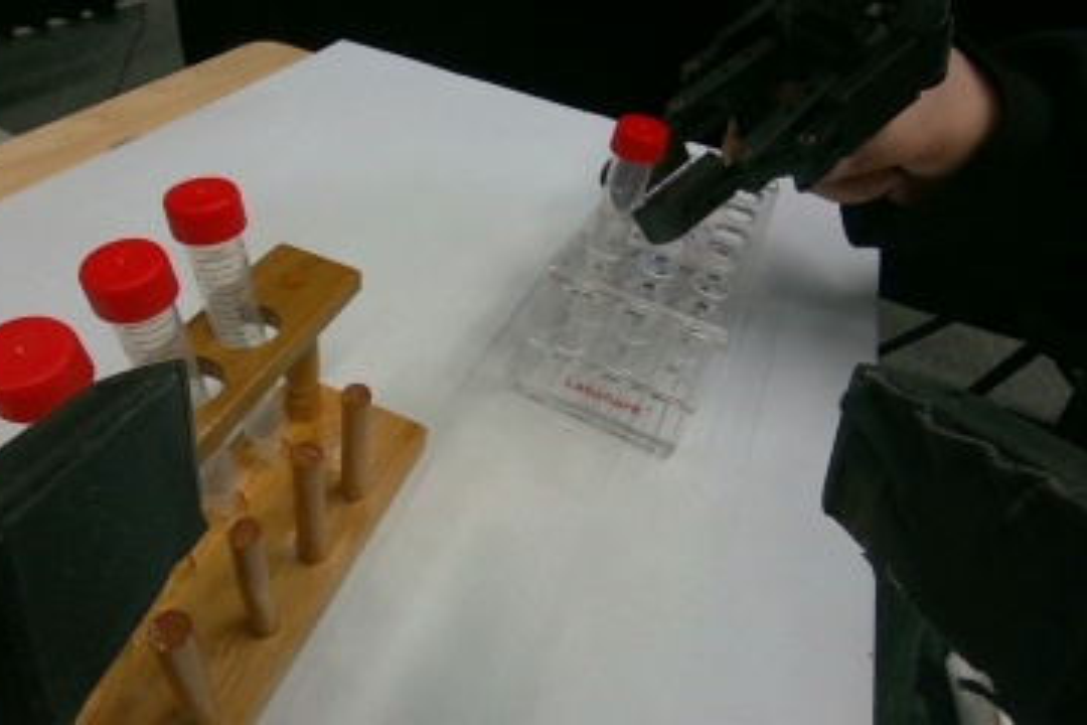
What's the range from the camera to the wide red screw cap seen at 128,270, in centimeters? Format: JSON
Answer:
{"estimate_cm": 15.5}
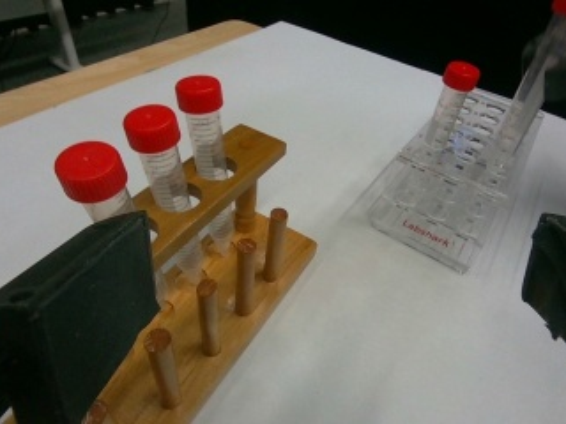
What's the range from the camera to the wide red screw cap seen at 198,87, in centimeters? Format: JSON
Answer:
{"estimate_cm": 17.3}
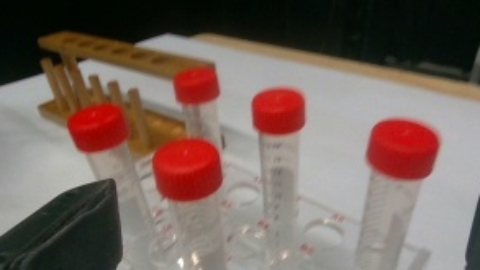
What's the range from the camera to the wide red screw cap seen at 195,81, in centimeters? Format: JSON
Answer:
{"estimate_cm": 15.7}
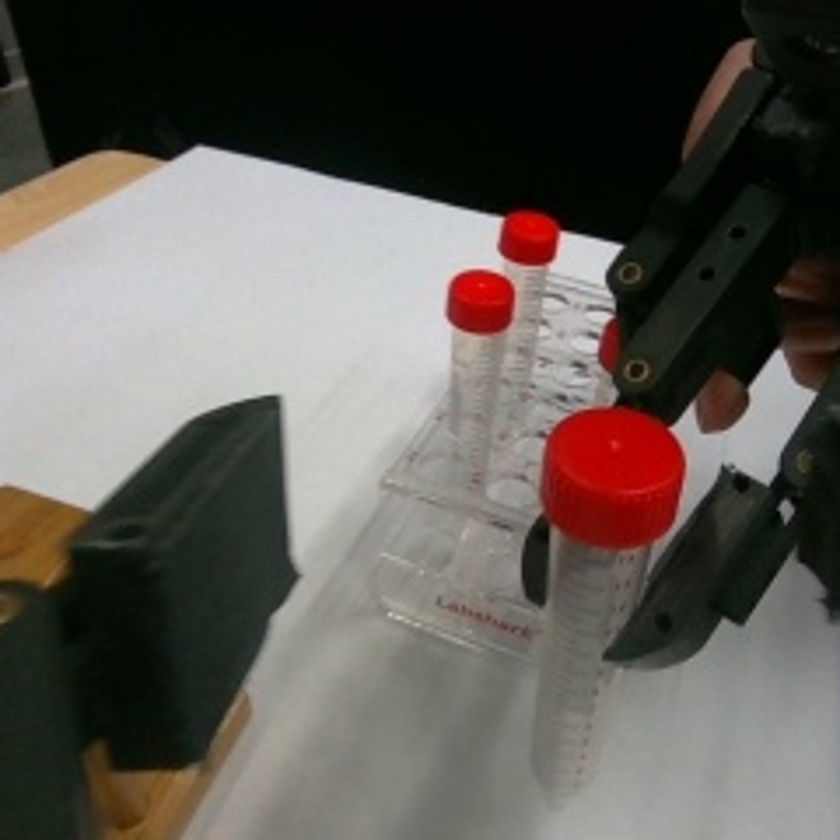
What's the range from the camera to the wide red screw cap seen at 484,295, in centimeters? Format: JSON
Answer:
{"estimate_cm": 23.1}
